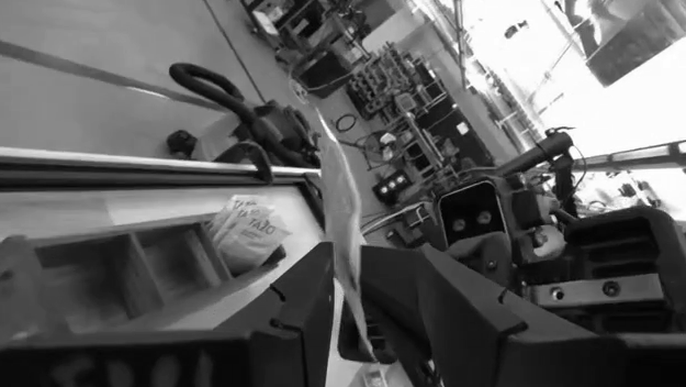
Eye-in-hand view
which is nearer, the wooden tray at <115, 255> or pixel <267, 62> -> The wooden tray at <115, 255>
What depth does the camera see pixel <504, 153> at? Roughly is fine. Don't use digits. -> Four hundred fifty-eight centimetres
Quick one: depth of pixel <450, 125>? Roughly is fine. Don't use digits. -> Four hundred sixty-one centimetres
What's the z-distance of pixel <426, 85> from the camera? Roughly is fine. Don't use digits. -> Four hundred eighty-three centimetres
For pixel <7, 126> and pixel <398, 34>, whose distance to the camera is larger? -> Pixel <398, 34>
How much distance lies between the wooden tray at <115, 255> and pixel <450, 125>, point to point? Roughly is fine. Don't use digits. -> Four hundred seventy centimetres
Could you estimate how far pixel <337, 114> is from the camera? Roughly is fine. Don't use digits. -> Four hundred seventy-six centimetres
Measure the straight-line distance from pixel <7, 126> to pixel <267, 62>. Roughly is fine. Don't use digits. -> Two hundred ninety-six centimetres
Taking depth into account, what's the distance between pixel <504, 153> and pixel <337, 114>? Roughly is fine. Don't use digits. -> Two hundred twenty-four centimetres
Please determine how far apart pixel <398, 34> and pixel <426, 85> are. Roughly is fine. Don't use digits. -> Eighty centimetres
